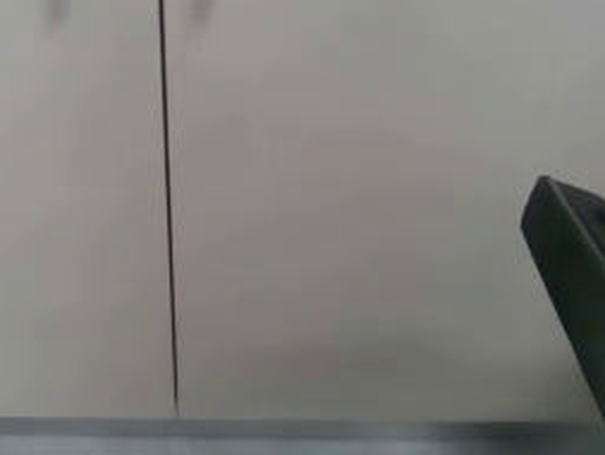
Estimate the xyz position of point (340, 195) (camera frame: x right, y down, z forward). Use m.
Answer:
(0.024, -0.022, 0.540)

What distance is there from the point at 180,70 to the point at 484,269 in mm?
286

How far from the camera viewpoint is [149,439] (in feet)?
2.77

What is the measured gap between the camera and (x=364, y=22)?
1.472 feet

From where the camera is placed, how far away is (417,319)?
0.65m

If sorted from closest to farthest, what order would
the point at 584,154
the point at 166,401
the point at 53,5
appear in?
1. the point at 53,5
2. the point at 584,154
3. the point at 166,401

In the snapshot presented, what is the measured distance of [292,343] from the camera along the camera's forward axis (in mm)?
655

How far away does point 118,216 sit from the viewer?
1.742ft

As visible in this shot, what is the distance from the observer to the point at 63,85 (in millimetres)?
451

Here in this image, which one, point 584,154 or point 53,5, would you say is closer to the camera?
point 53,5

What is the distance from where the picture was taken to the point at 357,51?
0.46m

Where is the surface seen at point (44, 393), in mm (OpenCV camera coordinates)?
(-232, 149, 672)

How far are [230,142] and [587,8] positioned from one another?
0.710ft

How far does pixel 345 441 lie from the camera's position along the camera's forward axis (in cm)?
87.3

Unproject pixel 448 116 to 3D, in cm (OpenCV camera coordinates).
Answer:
(8.8, -6.9, 50.3)

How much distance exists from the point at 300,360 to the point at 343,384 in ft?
0.18

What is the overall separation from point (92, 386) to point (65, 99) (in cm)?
30.8

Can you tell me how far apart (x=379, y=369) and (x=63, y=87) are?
0.38 meters

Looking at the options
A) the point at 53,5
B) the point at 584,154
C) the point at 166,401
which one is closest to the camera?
the point at 53,5

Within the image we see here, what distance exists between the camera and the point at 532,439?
0.90 m

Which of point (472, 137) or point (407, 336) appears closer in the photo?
point (472, 137)

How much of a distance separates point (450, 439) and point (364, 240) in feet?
1.33
